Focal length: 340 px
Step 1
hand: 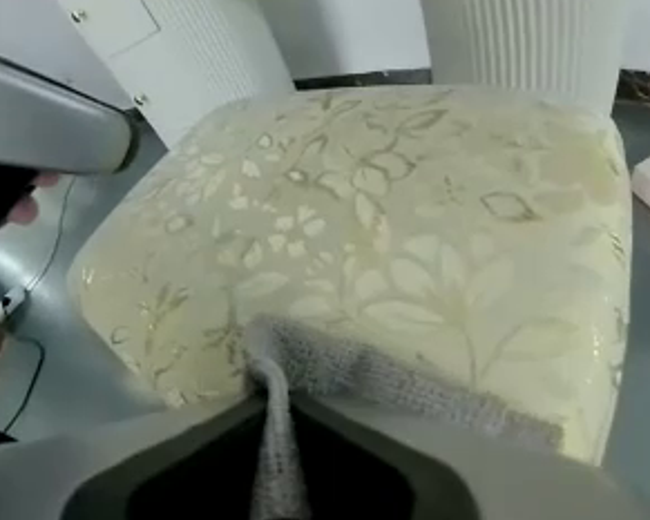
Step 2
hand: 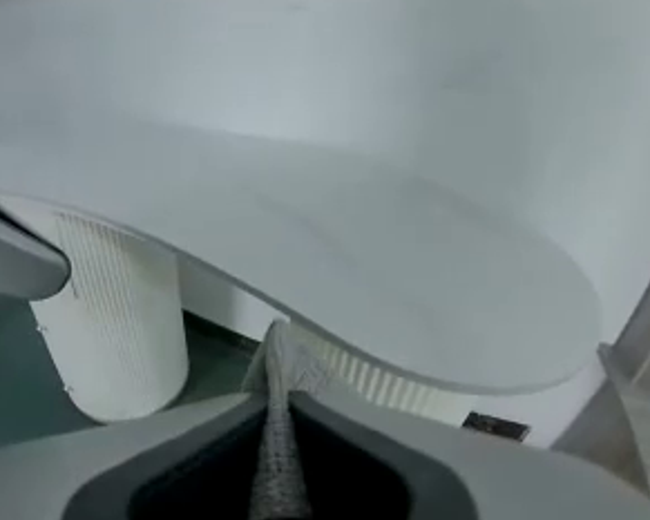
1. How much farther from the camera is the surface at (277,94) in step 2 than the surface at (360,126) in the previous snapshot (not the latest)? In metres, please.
0.555 m.
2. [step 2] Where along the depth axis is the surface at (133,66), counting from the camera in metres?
0.824 m.
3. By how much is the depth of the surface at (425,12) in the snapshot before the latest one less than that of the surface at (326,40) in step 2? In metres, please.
0.271 m.
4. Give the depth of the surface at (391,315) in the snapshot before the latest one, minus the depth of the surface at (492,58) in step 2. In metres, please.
-0.464 m.
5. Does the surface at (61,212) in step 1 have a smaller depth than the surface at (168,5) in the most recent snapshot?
No.
